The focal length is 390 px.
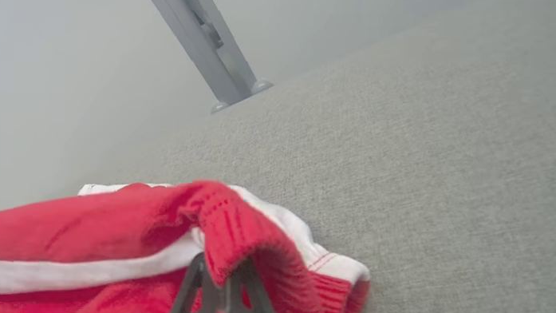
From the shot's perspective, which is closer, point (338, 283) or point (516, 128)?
point (338, 283)

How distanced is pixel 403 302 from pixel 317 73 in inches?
8.84

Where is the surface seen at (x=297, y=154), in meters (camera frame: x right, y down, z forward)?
(0.012, -0.001, 0.252)

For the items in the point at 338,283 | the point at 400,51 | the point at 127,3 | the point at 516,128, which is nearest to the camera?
the point at 338,283

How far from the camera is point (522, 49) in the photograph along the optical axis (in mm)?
239

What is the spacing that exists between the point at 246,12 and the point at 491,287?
0.533 meters

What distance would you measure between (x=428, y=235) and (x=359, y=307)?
42 mm

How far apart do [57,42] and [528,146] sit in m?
0.651

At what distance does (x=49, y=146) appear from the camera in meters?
0.747

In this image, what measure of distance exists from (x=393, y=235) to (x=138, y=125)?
0.623m

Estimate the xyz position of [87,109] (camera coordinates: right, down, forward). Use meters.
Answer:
(-0.344, -0.087, 0.692)

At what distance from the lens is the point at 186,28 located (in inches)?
24.00

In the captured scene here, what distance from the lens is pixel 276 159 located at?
0.847 ft

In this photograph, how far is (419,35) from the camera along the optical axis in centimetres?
31.0

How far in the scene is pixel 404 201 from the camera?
0.187 m

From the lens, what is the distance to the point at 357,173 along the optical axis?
0.704ft

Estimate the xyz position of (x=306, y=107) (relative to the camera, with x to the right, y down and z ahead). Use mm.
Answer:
(19, -34, 299)

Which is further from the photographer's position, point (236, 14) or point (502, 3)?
point (236, 14)

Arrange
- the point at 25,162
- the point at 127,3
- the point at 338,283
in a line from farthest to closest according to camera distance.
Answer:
the point at 25,162 → the point at 127,3 → the point at 338,283

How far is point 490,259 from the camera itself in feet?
0.494

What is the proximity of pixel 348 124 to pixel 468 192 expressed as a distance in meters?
0.091

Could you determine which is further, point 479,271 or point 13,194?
point 13,194

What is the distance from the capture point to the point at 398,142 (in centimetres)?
22.1
